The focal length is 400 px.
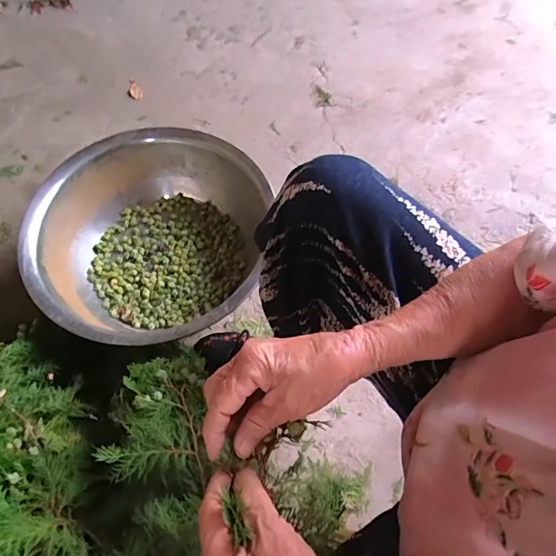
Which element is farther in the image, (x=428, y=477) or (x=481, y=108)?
(x=481, y=108)

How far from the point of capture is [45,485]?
49.1 centimetres

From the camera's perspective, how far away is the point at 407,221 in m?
0.396

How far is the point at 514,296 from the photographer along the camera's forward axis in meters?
0.290

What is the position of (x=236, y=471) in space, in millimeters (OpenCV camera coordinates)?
(-31, 144, 296)

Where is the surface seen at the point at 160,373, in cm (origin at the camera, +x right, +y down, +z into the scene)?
(-15.1, 12.3, 50.9)

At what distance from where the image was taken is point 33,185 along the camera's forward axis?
93.9 centimetres

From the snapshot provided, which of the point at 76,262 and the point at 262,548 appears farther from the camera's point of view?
the point at 76,262

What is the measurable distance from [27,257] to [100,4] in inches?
39.80

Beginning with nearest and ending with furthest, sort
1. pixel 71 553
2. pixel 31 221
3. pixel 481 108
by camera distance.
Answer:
pixel 71 553, pixel 31 221, pixel 481 108

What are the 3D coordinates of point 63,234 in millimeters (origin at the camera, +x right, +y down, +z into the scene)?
(-421, -86, 780)

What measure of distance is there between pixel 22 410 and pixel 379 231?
0.541 metres

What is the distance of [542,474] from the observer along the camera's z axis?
0.227 meters

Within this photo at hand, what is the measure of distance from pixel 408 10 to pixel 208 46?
2.149 feet

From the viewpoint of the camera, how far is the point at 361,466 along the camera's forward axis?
690 millimetres

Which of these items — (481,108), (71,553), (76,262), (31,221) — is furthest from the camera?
(481,108)

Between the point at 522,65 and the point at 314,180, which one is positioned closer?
the point at 314,180

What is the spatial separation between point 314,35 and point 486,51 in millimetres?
499

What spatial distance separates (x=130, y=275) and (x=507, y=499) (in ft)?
2.418

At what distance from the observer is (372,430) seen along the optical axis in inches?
27.90

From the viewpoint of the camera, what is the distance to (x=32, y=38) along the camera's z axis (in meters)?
1.133

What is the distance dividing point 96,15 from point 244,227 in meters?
0.960

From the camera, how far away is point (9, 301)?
0.773 m
